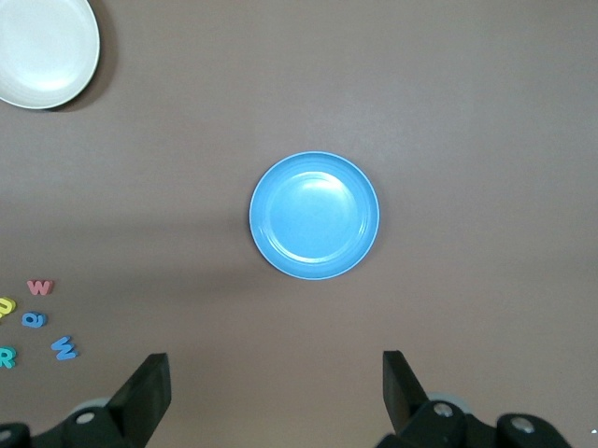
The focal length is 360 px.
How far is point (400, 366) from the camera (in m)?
0.132
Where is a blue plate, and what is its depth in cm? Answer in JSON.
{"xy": [314, 210], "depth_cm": 56.9}
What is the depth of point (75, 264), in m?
0.584
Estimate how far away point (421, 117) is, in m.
0.553
